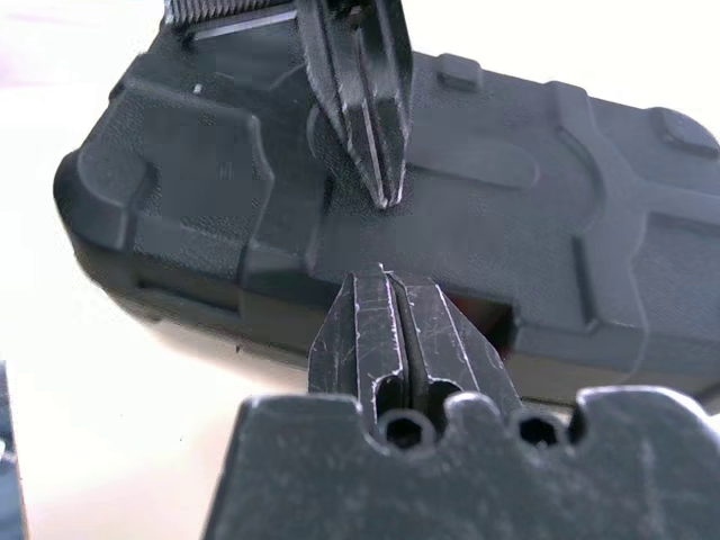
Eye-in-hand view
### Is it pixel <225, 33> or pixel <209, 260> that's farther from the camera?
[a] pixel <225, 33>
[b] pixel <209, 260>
a

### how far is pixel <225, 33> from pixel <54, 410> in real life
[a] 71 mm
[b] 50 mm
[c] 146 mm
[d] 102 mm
c

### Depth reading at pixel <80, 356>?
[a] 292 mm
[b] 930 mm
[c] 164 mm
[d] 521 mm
c

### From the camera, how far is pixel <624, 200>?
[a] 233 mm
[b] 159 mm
b

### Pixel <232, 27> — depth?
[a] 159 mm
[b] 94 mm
a

